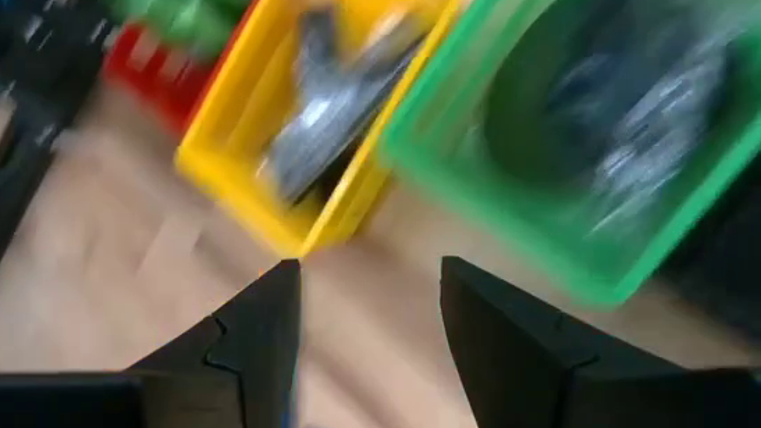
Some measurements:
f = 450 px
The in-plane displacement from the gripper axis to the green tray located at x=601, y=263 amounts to 8.5 cm right and 2.4 cm down.
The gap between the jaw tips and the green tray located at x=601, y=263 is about 10.1 cm.
